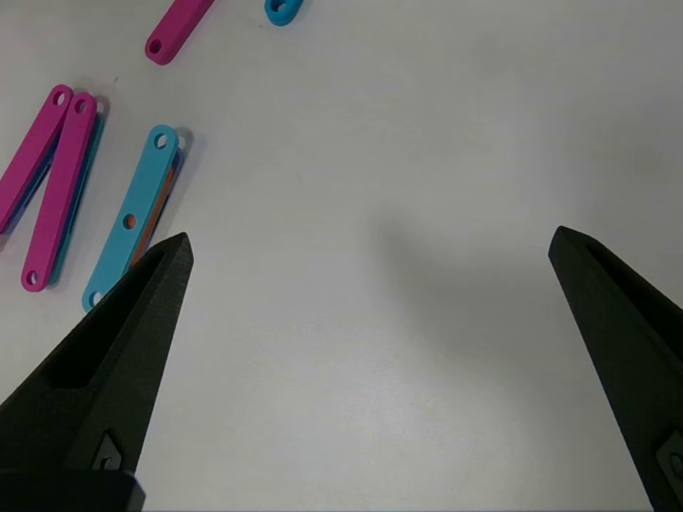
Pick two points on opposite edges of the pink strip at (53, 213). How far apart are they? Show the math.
Actual size ≈ 12.8 cm
Opposite edges: (32, 291), (86, 94)
Size in the image = √((86 − 32)² + (291 − 94)²) = 204 px
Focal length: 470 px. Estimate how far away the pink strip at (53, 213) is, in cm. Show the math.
Depth = focal length × actual size / size in the image = 470 × 12.8 / 204 = 29.5 cm
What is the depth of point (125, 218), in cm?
27.5
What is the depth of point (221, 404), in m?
0.25
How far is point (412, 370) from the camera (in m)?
0.22
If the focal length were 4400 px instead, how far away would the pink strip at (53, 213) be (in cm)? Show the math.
Depth = focal length × actual size / size in the image = 4400 × 12.8 / 204 = 276.1 cm
